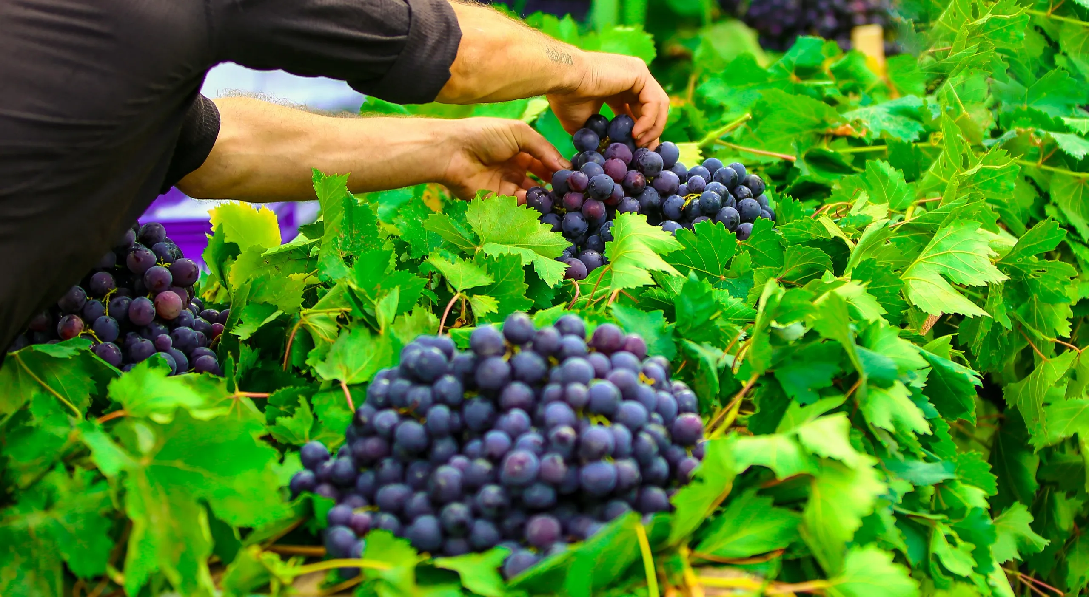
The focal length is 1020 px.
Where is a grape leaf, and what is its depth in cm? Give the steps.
Position in the image: (837, 509)
Endpoints: (817, 560), (854, 468)
Size in the image = √((854 − 817)² + (560 − 468)²) = 99 px
True size ≈ 7.6 cm
Distance = focal length × true size ÷ size in the image = 1020 × 7.6 ÷ 99 = 78.3 cm
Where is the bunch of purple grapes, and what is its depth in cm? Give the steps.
Position in the image: (508, 444)
Endpoints: (290, 486), (695, 405)
Size in the image = √((695 − 290)² + (486 − 405)²) = 413 px
True size ≈ 31.7 cm
Distance = focal length × true size ÷ size in the image = 1020 × 31.7 ÷ 413 = 78.3 cm
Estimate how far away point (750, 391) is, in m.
0.920
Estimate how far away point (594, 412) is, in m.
0.777
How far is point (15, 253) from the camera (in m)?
0.921
